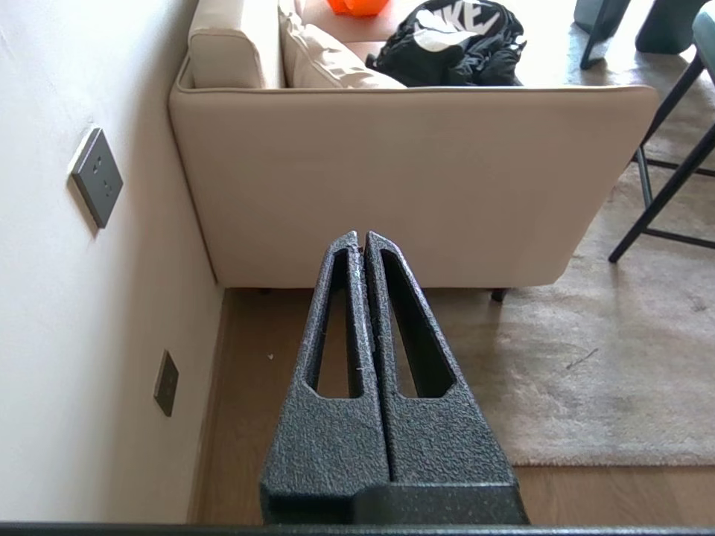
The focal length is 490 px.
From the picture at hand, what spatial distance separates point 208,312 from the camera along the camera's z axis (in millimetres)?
1088

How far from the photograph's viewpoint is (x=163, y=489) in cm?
77.0

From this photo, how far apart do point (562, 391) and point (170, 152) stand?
3.383ft

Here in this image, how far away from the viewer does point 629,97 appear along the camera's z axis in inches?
33.23

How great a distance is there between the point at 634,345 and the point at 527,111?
0.785 meters

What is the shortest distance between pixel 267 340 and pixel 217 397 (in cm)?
20.6

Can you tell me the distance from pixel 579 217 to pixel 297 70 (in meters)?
0.660

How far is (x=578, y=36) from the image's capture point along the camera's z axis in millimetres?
2490

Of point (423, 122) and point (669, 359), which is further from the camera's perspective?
point (669, 359)

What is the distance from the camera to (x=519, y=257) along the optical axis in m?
1.140

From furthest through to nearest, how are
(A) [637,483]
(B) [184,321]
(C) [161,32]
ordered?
(A) [637,483] → (B) [184,321] → (C) [161,32]

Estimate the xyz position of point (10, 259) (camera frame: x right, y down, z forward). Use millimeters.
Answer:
(-288, -7, 380)

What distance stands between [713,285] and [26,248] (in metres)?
1.664

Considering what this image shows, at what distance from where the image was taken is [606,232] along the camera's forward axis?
156.5cm

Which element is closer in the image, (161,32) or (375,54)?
(161,32)

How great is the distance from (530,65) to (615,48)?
486 mm

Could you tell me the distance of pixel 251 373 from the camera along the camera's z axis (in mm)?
1196

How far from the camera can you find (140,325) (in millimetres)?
672

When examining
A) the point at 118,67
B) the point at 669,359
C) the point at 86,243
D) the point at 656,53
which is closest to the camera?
the point at 86,243

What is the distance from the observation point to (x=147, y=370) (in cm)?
69.8

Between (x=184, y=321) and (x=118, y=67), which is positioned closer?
(x=118, y=67)

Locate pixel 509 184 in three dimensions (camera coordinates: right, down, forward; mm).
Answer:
(287, -158, 963)

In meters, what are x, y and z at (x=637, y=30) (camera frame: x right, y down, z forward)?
(1.366, -1.161, 2.508)
